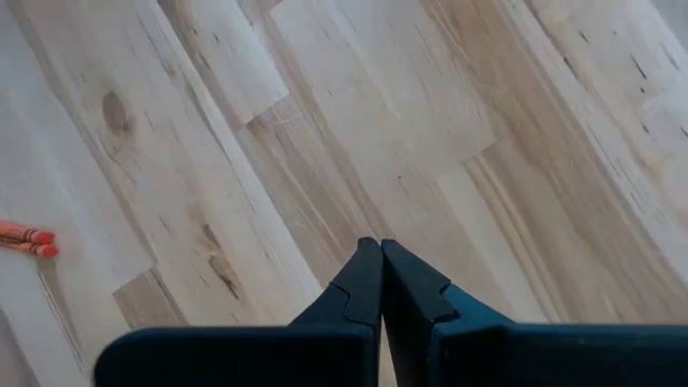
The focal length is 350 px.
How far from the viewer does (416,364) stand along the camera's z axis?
0.068 meters

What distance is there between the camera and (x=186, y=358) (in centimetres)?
3.5

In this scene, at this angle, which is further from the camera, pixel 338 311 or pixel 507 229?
pixel 507 229

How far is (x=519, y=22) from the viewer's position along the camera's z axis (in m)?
0.182

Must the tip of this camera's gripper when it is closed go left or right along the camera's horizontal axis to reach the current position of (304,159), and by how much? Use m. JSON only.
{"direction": "left", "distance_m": 0.038}

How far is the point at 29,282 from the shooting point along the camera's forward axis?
247 millimetres

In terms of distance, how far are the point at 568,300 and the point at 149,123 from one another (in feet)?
0.882

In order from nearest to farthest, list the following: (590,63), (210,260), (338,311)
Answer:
(338,311)
(590,63)
(210,260)

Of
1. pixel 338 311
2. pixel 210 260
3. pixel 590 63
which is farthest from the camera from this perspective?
pixel 210 260

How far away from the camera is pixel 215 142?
0.712ft

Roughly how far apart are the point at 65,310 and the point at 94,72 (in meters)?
0.166

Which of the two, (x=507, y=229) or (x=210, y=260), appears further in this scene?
(x=210, y=260)

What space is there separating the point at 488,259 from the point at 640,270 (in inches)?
2.87

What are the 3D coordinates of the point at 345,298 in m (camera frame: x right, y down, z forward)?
(-0.001, 0.020, 0.067)

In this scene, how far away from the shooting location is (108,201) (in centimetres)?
23.3

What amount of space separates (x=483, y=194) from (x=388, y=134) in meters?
0.061

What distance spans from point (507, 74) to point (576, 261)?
10.4cm

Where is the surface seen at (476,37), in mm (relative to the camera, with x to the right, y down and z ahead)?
(68, -84, 186)

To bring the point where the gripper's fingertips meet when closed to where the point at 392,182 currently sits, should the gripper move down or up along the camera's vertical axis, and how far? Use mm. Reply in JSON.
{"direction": "up", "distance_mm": 25}

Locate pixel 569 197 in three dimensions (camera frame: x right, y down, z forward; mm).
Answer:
(113, 2, 180)

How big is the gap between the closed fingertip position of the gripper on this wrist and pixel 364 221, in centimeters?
9.1

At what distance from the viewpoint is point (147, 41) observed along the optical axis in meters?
0.225

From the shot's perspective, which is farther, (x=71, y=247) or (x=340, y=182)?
(x=71, y=247)

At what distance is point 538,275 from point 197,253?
20.1 centimetres

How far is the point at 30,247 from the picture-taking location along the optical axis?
9.38 inches

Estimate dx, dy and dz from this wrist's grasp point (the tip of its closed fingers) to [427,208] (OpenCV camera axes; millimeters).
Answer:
(32, -10, 84)

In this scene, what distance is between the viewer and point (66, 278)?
24.1 cm
